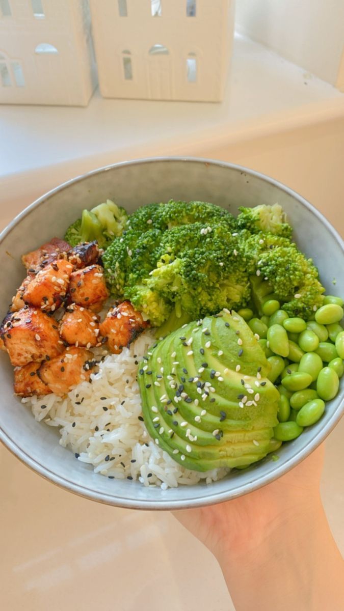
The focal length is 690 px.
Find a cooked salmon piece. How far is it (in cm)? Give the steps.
Pixel: (67, 369)
Edge pixels: (44, 382), (94, 355)
Size in the image = √((94 - 44)² + (382 - 355)²) = 57 px
Real size ≈ 3.2 cm
Distance = focal length · real size / size in the image = 690 · 3.2 / 57 = 38.7 cm
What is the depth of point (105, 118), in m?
0.537
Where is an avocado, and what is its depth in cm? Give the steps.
Pixel: (210, 394)
Edge pixels: (196, 321), (222, 465)
Size in the image = √((222 - 196)² + (465 - 321)²) = 146 px
Real size ≈ 7.6 cm
Distance = focal length · real size / size in the image = 690 · 7.6 / 146 = 35.9 cm
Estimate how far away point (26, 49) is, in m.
0.506
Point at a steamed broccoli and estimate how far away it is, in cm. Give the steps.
Pixel: (179, 270)
Edge pixels: (105, 269), (247, 274)
Size in the image = √((247 - 105)² + (274 - 269)²) = 142 px
Real size ≈ 8.1 cm
Distance = focal length · real size / size in the image = 690 · 8.1 / 142 = 39.4 cm
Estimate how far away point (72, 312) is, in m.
0.396
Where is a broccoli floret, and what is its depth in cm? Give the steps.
Pixel: (282, 274)
Edge pixels: (242, 232), (314, 310)
Size in the image = √((314 - 242)² + (310 - 232)²) = 106 px
Real size ≈ 6.0 cm
Distance = focal length · real size / size in the image = 690 · 6.0 / 106 = 39.1 cm
